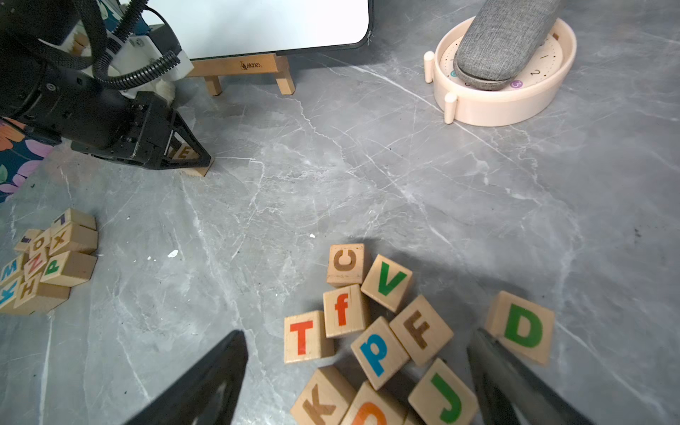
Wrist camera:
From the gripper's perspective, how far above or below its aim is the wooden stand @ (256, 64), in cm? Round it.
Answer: 11 cm up
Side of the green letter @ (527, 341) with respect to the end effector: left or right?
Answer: right
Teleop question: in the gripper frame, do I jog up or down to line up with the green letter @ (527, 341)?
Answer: down
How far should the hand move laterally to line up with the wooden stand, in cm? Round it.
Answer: 13 cm to the left
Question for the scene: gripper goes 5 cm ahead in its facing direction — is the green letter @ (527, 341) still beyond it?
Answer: no
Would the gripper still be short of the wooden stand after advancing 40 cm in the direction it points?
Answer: no
